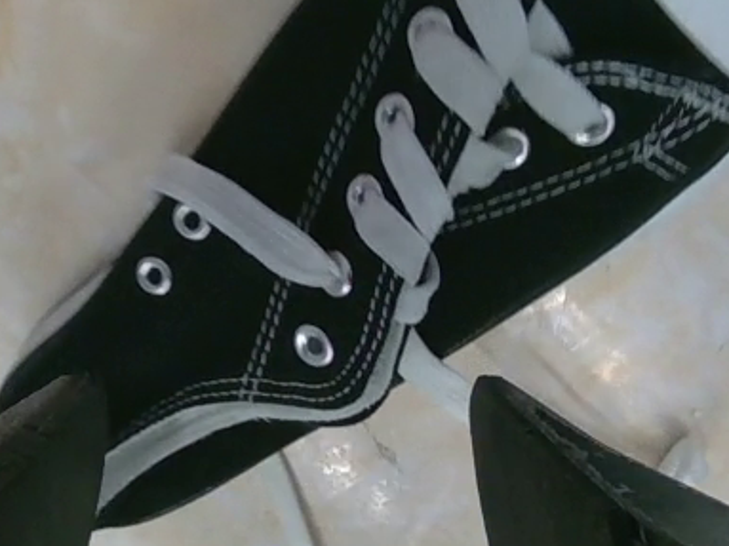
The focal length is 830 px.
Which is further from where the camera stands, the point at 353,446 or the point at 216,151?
the point at 353,446

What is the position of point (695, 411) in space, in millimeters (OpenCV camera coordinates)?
(85, 36, 217)

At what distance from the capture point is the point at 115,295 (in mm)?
196

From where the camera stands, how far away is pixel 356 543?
0.25 m

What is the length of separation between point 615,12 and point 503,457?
0.265 ft

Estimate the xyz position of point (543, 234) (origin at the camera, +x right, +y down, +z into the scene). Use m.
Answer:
(0.037, -0.008, 0.177)

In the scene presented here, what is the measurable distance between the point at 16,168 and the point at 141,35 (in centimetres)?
5.6

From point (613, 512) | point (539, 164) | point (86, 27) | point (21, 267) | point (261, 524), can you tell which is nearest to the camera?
point (613, 512)

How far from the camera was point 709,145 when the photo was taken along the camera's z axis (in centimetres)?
16.3

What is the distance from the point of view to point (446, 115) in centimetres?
15.3

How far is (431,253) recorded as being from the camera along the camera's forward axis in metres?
0.17

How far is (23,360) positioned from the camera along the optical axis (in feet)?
0.70

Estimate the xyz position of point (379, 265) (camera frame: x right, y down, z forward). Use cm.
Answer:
(0.3, -0.1, 16.4)

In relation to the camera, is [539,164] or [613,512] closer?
[613,512]

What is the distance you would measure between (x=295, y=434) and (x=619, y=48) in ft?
0.38

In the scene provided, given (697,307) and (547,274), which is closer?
(547,274)

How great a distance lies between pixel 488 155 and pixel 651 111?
0.103 ft

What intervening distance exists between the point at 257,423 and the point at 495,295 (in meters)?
0.07

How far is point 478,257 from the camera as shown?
0.591ft

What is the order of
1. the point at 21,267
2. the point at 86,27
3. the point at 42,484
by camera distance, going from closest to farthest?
1. the point at 42,484
2. the point at 86,27
3. the point at 21,267

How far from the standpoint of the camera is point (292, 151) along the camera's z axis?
172 millimetres

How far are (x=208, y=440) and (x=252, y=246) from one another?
0.06 meters

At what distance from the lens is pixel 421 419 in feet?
0.76
